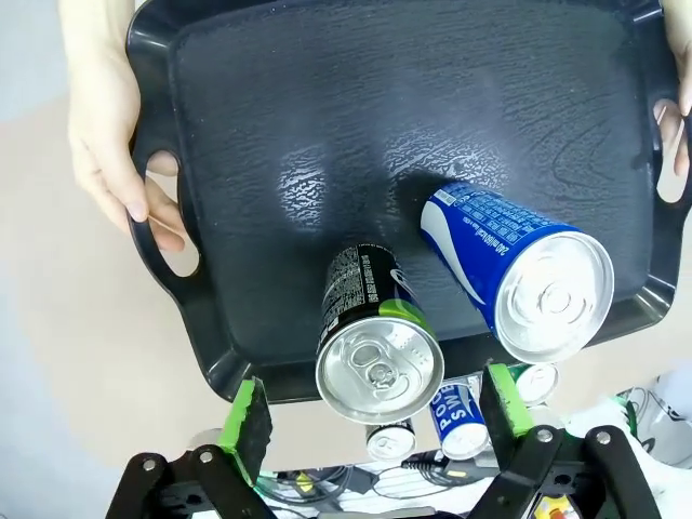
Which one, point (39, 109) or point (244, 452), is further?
point (39, 109)

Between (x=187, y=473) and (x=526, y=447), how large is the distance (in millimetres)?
90

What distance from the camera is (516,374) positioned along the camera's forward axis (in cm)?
34.0

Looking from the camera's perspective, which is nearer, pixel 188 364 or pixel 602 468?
pixel 602 468

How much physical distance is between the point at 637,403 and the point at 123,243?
240.1 cm

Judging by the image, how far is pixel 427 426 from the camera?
52.4cm

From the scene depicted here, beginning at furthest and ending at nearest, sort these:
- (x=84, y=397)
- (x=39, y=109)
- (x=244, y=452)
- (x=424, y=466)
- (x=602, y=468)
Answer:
1. (x=424, y=466)
2. (x=84, y=397)
3. (x=39, y=109)
4. (x=244, y=452)
5. (x=602, y=468)

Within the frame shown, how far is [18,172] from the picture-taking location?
0.389 m

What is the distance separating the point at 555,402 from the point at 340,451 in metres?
0.341

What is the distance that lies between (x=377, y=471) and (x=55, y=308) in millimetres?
671

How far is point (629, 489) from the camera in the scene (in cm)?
6.2

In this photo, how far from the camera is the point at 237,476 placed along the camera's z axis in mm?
89

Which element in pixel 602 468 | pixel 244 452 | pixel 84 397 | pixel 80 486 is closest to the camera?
pixel 602 468

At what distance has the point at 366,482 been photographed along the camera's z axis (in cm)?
73.0

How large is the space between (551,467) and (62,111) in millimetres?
553

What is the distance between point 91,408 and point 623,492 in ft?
2.207

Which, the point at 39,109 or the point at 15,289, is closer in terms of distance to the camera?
the point at 39,109

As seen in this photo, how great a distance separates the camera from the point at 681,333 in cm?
50.5

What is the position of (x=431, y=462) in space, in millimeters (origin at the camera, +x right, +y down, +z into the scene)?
(171, 393, 696)

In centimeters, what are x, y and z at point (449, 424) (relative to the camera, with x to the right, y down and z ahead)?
(10.4, 16.1, 36.1)

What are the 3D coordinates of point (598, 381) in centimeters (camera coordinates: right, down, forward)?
(40.6, 18.8, 51.8)

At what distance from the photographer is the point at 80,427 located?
0.521 meters

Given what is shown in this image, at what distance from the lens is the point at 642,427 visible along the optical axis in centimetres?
170.4
